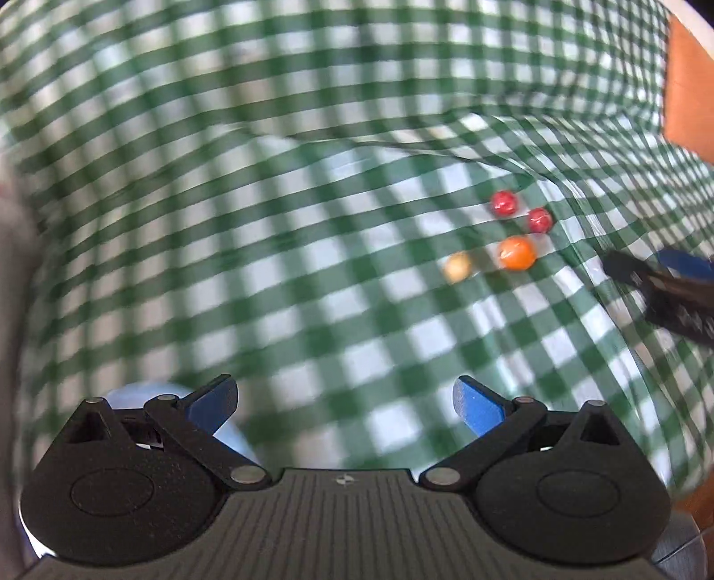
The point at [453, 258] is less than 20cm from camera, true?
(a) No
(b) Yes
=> (a) No
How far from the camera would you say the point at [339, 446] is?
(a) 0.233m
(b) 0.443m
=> (a) 0.233m
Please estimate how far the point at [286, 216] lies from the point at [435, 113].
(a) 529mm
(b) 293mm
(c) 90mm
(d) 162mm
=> (b) 293mm
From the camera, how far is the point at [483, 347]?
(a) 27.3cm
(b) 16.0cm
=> (a) 27.3cm
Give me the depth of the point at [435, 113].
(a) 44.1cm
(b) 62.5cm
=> (a) 44.1cm
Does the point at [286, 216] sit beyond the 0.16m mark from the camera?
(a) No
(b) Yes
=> (b) Yes
